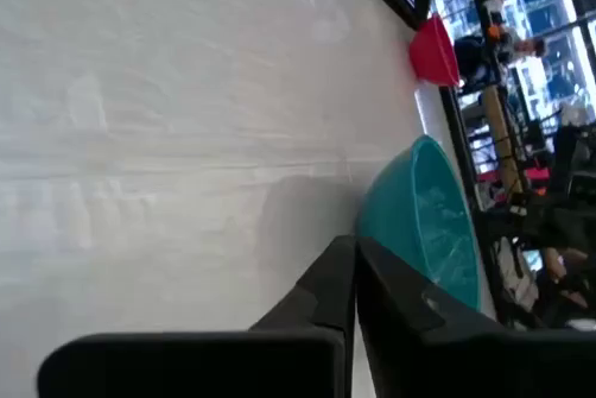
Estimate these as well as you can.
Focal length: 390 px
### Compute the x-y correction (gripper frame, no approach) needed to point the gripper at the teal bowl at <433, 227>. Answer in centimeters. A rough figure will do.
right by 10, down by 10

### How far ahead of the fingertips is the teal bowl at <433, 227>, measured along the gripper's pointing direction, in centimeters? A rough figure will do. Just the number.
22

